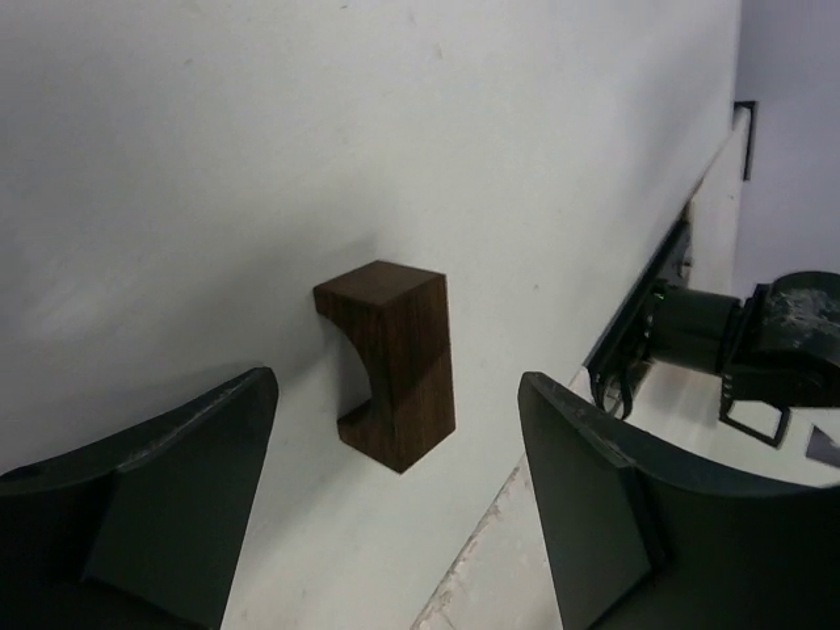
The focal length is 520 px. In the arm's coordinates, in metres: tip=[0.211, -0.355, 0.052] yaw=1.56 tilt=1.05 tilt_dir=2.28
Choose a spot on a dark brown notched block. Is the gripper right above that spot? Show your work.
Dark brown notched block: at (389, 307)
Going straight down, the gripper lands at: (388, 379)
Offset right in the picture ≈ -0.001 m
Offset up in the picture ≈ 0.022 m
Picture right, in the arm's axes = (cos(yaw), sin(yaw)) = (cos(1.56), sin(1.56)) = (0.011, 1.000)
Picture up, in the arm's axes = (-sin(yaw), cos(yaw)) = (-1.000, 0.011)
Move = offset right × picture right + offset up × picture up = -0.001 × (0.011, 1.000) + 0.022 × (-1.000, 0.011) = (-0.022, -0.001) m
Target = tip + move = (0.211, -0.355) + (-0.022, -0.001) = (0.189, -0.356) m
Distance to move = √((-0.022)² + (-0.001)²) = 0.022 m
Lined up (within 0.02 m)? 0.022 ≥ 0.02, so no
